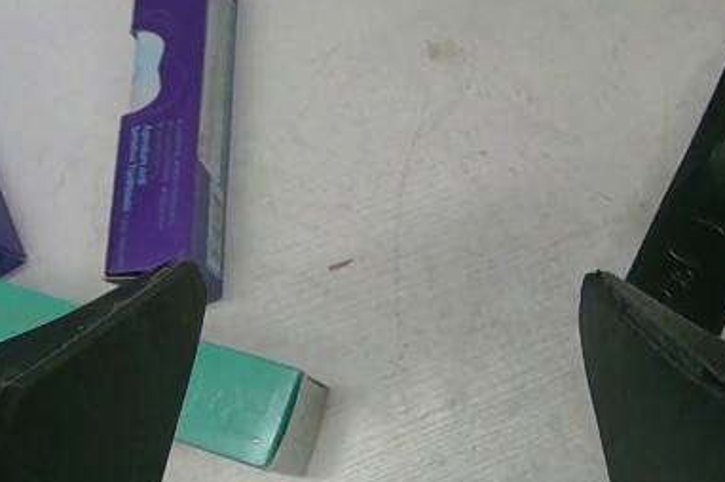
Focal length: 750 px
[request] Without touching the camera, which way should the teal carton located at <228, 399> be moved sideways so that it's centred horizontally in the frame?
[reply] right
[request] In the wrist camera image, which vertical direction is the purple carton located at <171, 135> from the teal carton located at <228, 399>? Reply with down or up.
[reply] up
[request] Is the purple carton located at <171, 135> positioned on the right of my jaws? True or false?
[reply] false
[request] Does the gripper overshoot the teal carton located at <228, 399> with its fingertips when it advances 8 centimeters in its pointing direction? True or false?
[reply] true
